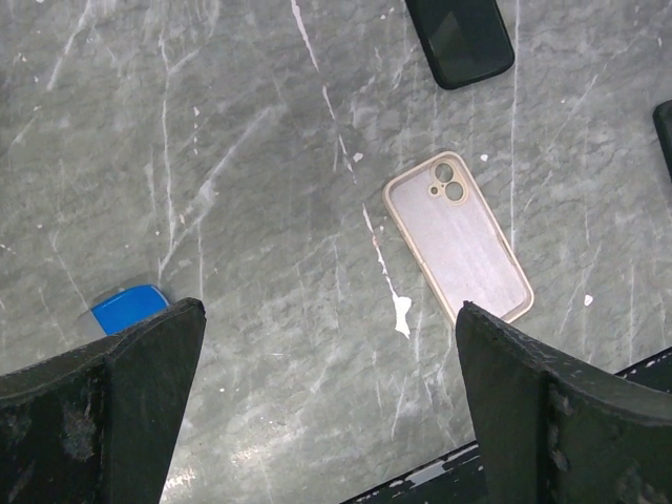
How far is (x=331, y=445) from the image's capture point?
0.352 metres

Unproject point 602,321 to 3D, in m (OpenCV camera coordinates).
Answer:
(0.242, 0.063, 0.403)

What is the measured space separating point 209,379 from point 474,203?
0.256 meters

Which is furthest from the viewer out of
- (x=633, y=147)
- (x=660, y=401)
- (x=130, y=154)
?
(x=633, y=147)

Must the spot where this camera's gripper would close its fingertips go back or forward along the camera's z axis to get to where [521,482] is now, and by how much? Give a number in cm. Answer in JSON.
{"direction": "back", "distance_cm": 5.8}

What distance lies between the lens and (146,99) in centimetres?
33.9

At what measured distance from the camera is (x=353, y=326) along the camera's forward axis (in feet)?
1.180

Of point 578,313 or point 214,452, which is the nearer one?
point 214,452

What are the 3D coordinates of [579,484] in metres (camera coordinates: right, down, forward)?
(0.038, 0.036, 0.069)

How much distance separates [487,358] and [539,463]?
34mm

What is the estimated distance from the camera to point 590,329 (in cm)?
40.0

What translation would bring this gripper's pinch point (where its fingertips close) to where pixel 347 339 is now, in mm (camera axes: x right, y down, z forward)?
(12, 51, 209)

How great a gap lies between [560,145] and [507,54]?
9.4 cm

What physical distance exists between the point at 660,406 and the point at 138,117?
35.6 cm

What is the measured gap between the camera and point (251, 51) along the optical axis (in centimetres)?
35.5

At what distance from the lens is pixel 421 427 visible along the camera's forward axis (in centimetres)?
36.6

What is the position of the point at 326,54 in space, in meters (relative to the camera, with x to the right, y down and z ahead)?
(-0.008, -0.160, 0.366)

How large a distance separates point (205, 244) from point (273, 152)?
0.088m

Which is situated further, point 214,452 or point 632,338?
point 632,338

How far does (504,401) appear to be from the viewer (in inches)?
3.99

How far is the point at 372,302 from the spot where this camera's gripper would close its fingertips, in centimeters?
21.8

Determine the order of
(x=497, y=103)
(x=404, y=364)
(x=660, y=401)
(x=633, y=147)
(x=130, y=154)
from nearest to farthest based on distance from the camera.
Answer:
(x=660, y=401) < (x=130, y=154) < (x=404, y=364) < (x=497, y=103) < (x=633, y=147)

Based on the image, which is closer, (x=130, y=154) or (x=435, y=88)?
(x=130, y=154)

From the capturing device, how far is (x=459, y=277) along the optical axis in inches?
14.84

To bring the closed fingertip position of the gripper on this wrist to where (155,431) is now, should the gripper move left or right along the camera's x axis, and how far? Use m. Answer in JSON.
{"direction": "left", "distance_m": 0.042}

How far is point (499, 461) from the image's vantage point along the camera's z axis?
105mm

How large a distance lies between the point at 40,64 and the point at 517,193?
1.263ft
